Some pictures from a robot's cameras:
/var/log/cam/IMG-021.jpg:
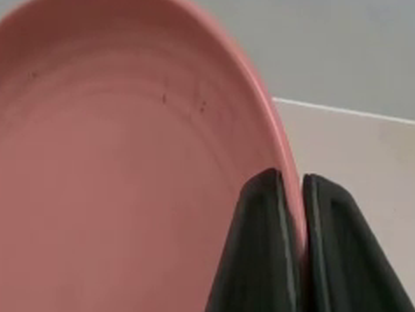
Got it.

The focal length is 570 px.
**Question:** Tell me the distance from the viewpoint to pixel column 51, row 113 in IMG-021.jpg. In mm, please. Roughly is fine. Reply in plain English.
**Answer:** Relative to the camera, pixel column 51, row 113 in IMG-021.jpg sits at a depth of 208 millimeters.

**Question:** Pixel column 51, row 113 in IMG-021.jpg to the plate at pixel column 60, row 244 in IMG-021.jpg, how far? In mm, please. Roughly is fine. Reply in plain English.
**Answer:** The distance of pixel column 51, row 113 in IMG-021.jpg from the plate at pixel column 60, row 244 in IMG-021.jpg is about 47 millimeters.

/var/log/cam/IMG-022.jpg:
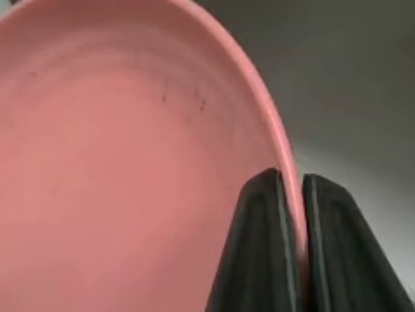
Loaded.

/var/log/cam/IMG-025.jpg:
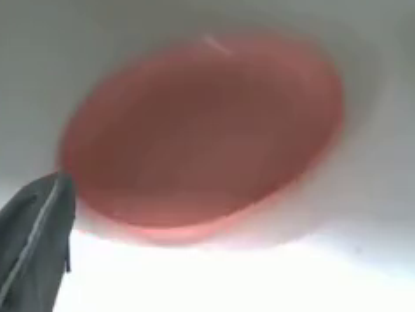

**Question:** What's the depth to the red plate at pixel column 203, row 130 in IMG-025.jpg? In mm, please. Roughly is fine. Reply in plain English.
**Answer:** The distance between the lens and the red plate at pixel column 203, row 130 in IMG-025.jpg is 354 millimeters.

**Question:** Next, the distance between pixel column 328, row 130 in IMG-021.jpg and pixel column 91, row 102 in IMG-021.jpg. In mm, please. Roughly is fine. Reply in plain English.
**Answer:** The real-world distance between pixel column 328, row 130 in IMG-021.jpg and pixel column 91, row 102 in IMG-021.jpg is approximately 594 millimeters.

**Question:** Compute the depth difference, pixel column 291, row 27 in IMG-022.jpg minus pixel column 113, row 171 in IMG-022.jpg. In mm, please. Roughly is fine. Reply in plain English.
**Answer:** Compared with pixel column 113, row 171 in IMG-022.jpg, pixel column 291, row 27 in IMG-022.jpg is farther from the lens by 351 millimeters.

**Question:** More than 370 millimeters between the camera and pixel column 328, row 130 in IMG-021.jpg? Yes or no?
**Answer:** Yes.

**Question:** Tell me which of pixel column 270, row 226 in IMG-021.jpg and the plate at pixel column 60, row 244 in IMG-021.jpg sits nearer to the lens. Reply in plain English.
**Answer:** Checking pixel column 270, row 226 in IMG-021.jpg against the plate at pixel column 60, row 244 in IMG-021.jpg, the one with less depth is pixel column 270, row 226 in IMG-021.jpg.

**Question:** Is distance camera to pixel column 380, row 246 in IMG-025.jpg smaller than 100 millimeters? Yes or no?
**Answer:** No.

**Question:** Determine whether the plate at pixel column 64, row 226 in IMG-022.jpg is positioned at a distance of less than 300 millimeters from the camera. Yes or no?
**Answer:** Yes.

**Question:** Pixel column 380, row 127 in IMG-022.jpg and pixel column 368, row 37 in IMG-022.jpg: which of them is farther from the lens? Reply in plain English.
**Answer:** Comparing how far pixel column 380, row 127 in IMG-022.jpg and pixel column 368, row 37 in IMG-022.jpg are from the camera, the farther is pixel column 368, row 37 in IMG-022.jpg.

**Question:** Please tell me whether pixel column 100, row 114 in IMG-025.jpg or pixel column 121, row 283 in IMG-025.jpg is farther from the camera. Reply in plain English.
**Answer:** Of the pair pixel column 100, row 114 in IMG-025.jpg and pixel column 121, row 283 in IMG-025.jpg, the one farther out is pixel column 100, row 114 in IMG-025.jpg.

